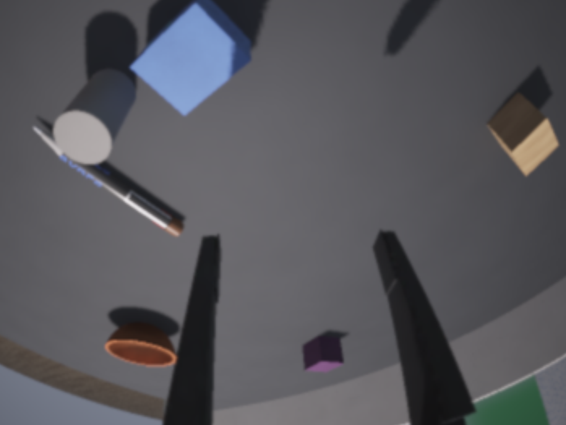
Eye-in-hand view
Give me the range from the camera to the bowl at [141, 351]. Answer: 374 mm
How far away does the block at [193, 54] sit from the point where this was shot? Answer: 125 mm
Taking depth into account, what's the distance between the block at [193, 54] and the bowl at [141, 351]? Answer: 367 mm
